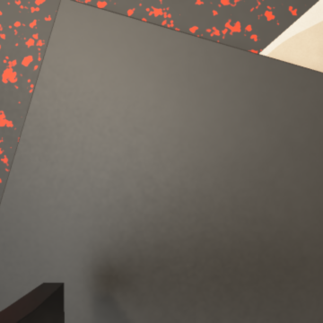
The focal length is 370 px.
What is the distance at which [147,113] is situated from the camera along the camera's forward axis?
0.16 meters

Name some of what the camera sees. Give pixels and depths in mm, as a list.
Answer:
- box (203, 180): 161 mm

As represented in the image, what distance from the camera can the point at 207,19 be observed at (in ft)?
0.60

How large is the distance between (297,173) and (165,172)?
0.190 ft

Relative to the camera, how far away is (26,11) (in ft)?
0.64

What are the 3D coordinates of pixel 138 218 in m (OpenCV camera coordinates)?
(-0.010, 0.025, 0.164)

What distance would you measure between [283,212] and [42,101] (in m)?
0.12

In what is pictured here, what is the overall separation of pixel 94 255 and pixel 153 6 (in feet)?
0.41

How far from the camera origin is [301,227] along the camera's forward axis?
156 millimetres

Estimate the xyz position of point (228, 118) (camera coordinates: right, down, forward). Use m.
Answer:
(0.030, -0.019, 0.160)

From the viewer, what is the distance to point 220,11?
183mm

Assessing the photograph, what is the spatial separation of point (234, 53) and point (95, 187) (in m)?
0.09

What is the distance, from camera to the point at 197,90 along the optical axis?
0.16 metres

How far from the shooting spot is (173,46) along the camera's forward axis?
6.42 inches

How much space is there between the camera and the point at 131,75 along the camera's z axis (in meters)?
0.17
